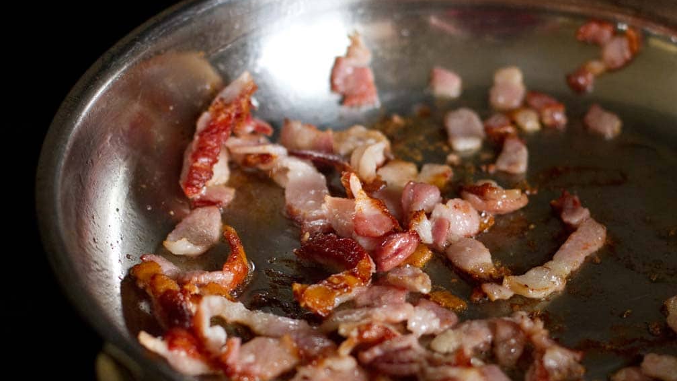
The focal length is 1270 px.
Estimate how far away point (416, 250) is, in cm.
42.4
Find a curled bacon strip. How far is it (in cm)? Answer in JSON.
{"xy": [338, 281], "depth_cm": 40.3}
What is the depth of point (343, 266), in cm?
41.5
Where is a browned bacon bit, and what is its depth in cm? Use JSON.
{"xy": [214, 134], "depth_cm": 44.7}
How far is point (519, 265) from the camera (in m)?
0.424
